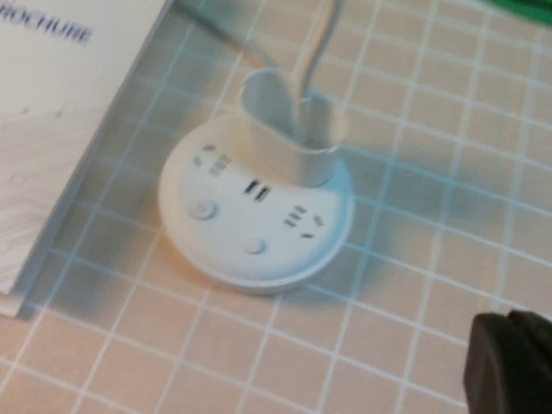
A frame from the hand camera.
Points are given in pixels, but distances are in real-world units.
From the spot at pixel x=78, y=363 to the spot at pixel x=184, y=388 it is 6.9 cm.
From the spot at pixel x=18, y=99 to the spot at pixel x=513, y=247 it is 36.1 cm.
From the spot at pixel x=23, y=342 to the spot at pixel x=425, y=348 it is 26.0 cm.
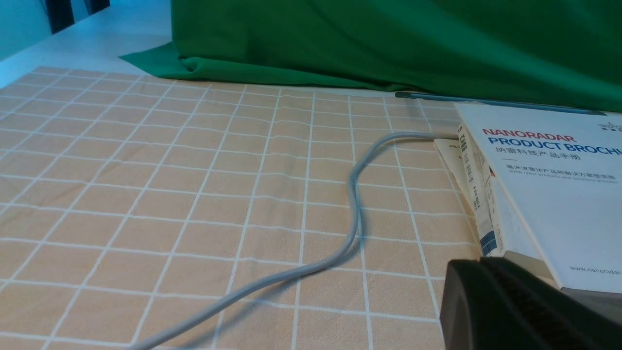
From the spot at pixel x=479, y=250 to the spot at pixel x=303, y=80 it is 34.6 cm.
From the spot at pixel x=537, y=236 to the spot at pixel x=533, y=268 it is 2.7 cm.
From the spot at pixel x=3, y=107 to the spot at pixel x=239, y=295 it is 37.9 cm.
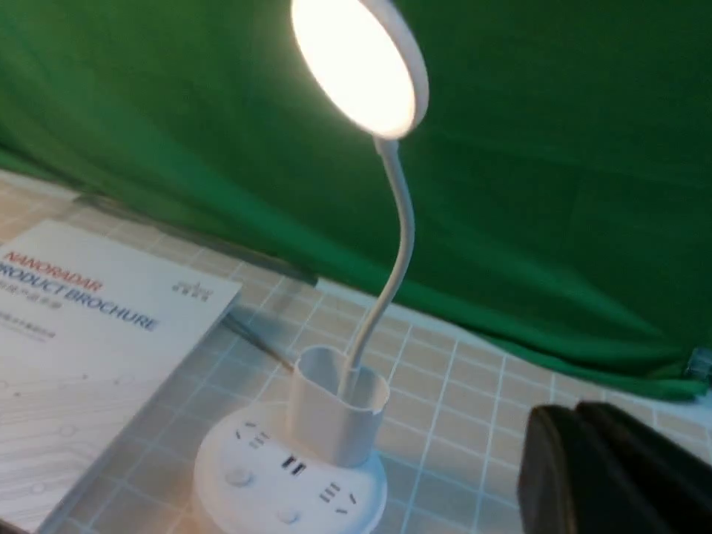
From the spot at pixel x=44, y=448 to the spot at pixel x=75, y=242 it is 22.4 cm.
From the spot at pixel x=251, y=268 to the spot at pixel x=405, y=395 it is 21.8 cm.
From the spot at pixel x=706, y=303 to the spot at pixel x=426, y=143 it is 28.6 cm.
